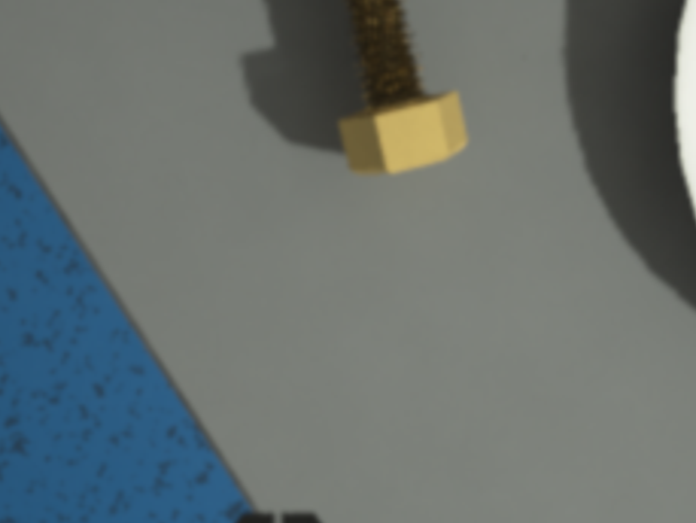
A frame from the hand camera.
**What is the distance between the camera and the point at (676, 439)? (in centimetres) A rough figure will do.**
31 centimetres

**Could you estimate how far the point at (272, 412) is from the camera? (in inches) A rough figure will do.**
12 inches

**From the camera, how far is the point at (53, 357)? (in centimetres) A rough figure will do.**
121 centimetres

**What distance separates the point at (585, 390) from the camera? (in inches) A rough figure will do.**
12 inches

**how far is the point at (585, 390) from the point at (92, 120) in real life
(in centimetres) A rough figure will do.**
14 centimetres

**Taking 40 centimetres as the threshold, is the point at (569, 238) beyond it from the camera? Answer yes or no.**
no

